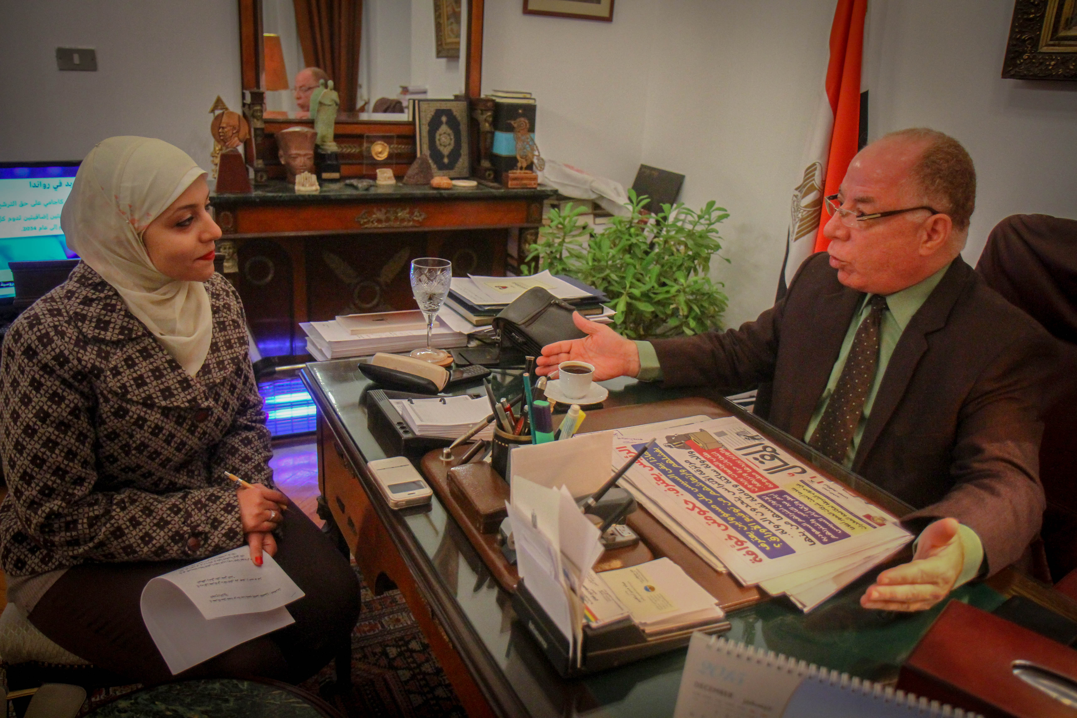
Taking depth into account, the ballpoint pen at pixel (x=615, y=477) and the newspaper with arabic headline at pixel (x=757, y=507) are 0.24 meters apart.
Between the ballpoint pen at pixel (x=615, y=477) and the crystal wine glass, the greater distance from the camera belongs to the crystal wine glass.
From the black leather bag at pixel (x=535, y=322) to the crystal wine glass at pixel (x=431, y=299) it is 0.18 meters.
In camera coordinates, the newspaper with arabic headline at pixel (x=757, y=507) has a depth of 1.25 meters.
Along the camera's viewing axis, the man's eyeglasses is 1.54 meters out.
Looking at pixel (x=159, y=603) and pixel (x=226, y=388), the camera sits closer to pixel (x=159, y=603).
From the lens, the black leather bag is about 1.70 meters away.
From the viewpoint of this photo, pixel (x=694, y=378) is 1.65 meters away.
